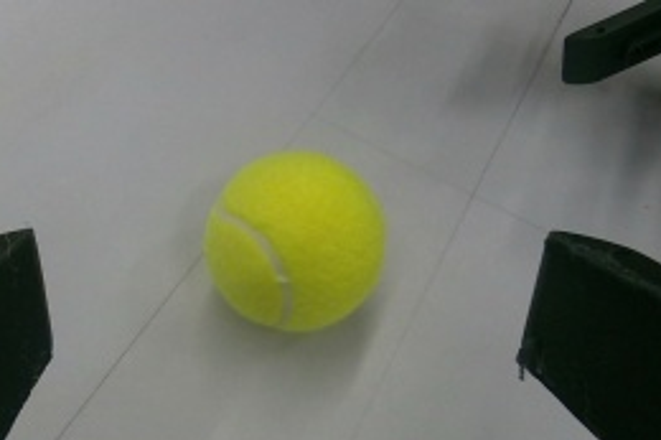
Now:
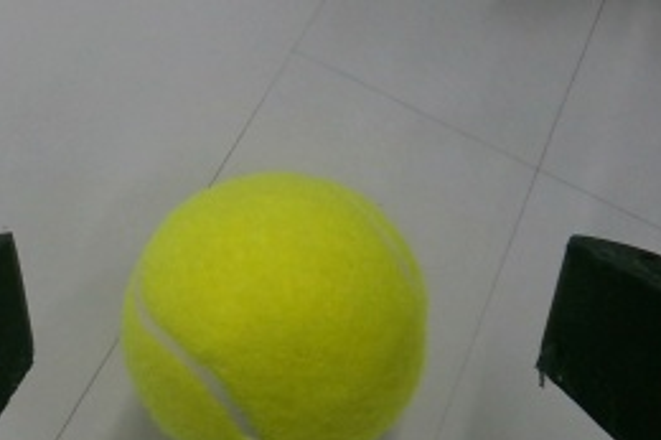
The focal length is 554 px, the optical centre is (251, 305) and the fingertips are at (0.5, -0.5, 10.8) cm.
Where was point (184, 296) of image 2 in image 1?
[248, 197]
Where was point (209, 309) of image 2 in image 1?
[264, 200]
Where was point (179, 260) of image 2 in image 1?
[245, 181]
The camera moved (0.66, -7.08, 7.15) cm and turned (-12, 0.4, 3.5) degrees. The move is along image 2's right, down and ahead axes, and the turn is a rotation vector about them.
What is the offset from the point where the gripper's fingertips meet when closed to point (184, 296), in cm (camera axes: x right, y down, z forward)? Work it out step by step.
Same point in image 1: (248, 197)
Lens distortion: small
Without the rotation = (248, 197) rotated by (12, -0.4, -3.5) degrees = (233, 70)
Parallax in y = 70 - 296 = -226 px
Pixels from centre = 70 - 305 = -235 px
Depth = (focal length * move down - pixels from centre * move ahead) / parallax = (554 * (-7.08) - (-235) * 7.15) / (-226) = (-3922.32 - (-1680.25)) / (-226) = -2242.07 / (-226) = 9.9 cm
Right of the camera = (x - centre x) * depth / focal length = (184 - 251) * 9.9 / 554 = -1.2 cm
Down from the camera = (y - centre y) * depth / focal length = (296 - 305) * 9.9 / 554 = -0.2 cm
From the fingertips = (right, down, depth) - fingertips = (-1.2, -0.2, 9.9) - (0.5, -0.5, 10.8) = (-1.7, 0.3, -0.9) cm
Would closing now pinch that exact spot? yes
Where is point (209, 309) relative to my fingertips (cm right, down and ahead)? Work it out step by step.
Same point in image 1: (264, 200)
Lens distortion: small
Without the rotation = (264, 200) rotated by (12, -0.4, -3.5) degrees = (250, 72)
Parallax in y = 72 - 309 = -237 px
Pixels from centre = 72 - 305 = -233 px
Depth = (focal length * move down - pixels from centre * move ahead) / parallax = (554 * (-7.08) - (-233) * 7.15) / (-237) = (-3922.32 - (-1665.95)) / (-237) = -2256.37 / (-237) = 9.5 cm
Right of the camera = (x - centre x) * depth / focal length = (209 - 251) * 9.5 / 554 = -0.7 cm
Down from the camera = (y - centre y) * depth / focal length = (309 - 305) * 9.5 / 554 = 0.1 cm
From the fingertips = (right, down, depth) - fingertips = (-0.7, 0.1, 9.5) - (0.5, -0.5, 10.8) = (-1.2, 0.6, -1.3) cm
Would closing now pinch that exact spot? yes
